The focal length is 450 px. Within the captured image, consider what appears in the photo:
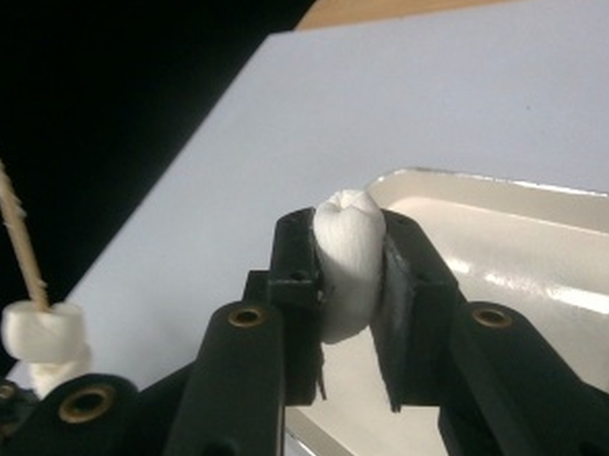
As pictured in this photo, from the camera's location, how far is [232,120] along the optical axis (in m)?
0.47

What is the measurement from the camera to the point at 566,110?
0.23 m

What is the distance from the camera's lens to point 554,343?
0.18 meters

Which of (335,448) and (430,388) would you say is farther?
(335,448)

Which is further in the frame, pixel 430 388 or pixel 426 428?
pixel 426 428

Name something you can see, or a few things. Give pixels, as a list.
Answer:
- tan wooden skewer (15, 228)

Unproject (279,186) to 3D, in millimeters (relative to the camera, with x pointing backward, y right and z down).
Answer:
(-350, -19, -32)

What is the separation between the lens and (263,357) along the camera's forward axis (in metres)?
0.06

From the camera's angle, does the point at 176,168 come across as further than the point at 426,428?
Yes

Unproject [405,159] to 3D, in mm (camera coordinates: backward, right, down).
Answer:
(-285, 64, -43)

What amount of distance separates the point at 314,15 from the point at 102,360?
43.8 cm

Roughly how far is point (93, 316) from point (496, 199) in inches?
14.36

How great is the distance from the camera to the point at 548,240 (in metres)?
0.20

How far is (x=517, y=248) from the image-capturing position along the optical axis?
208 mm

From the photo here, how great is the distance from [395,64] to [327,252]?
29.8cm

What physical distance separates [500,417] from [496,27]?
0.31 m

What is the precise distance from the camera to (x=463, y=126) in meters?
0.27

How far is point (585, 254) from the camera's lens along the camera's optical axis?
0.19 meters
